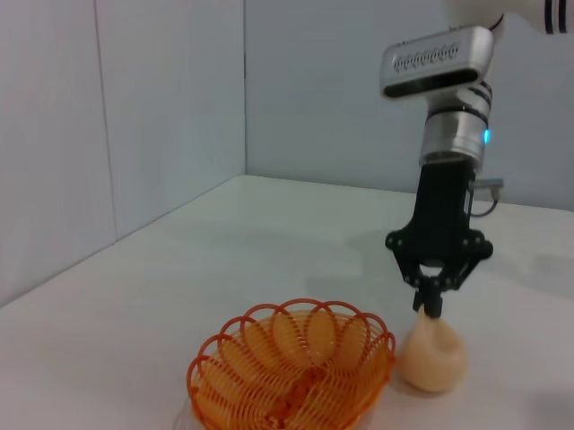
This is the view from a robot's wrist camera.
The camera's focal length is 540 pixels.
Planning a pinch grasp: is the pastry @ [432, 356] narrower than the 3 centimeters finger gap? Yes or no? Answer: no
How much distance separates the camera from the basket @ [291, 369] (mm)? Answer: 431 millimeters
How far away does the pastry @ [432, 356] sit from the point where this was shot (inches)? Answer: 16.7 inches
